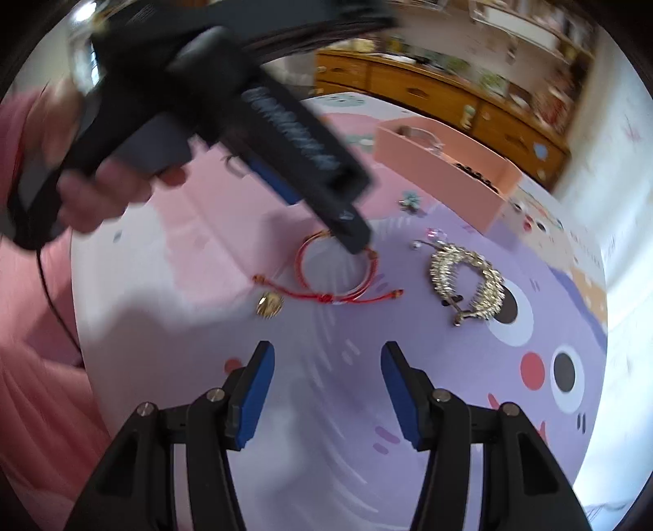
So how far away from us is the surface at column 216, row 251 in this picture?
197 mm
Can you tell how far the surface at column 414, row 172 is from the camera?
253 mm
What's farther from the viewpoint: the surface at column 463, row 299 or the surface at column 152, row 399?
The surface at column 463, row 299
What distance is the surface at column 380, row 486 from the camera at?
108 mm
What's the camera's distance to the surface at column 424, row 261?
200 mm
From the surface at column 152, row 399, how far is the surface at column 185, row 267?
111 mm
